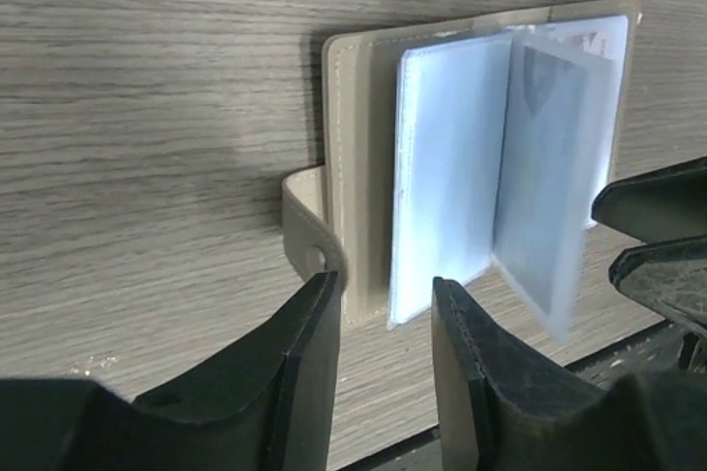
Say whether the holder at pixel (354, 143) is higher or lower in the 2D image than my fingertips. higher
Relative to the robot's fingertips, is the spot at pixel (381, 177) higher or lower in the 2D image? higher
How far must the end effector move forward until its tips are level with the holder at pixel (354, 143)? ~0.058 m
